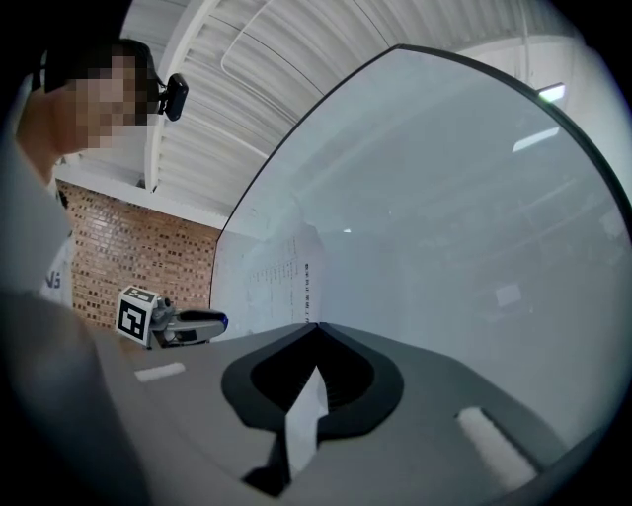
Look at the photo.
How far back from the lens is the spot at (x=424, y=238) in cm? Answer in a sentence.
The estimated depth of the spot at (x=424, y=238) from the camera is 9.3 cm.
closer to camera: the spot at (x=263, y=231) or the spot at (x=397, y=295)? Answer in a sentence.
Between the spot at (x=263, y=231) and the spot at (x=397, y=295), the one that comes first in depth is the spot at (x=397, y=295).
Which is farther from the spot the photo was taken from, the spot at (x=303, y=179) or the spot at (x=238, y=127)? Answer in a sentence.
Checking the spot at (x=303, y=179) against the spot at (x=238, y=127), the farther from the camera turns out to be the spot at (x=238, y=127).
distance camera the spot at (x=195, y=197)
(in cm) Answer in a sentence.
From where the picture was taken, the spot at (x=195, y=197) is about 159.3 cm away.
What distance is there between the spot at (x=303, y=179) and the spot at (x=281, y=236) in cm? Answer in a sentence.
A straight line from the spot at (x=303, y=179) to the spot at (x=281, y=236) would be 10.1 cm long.
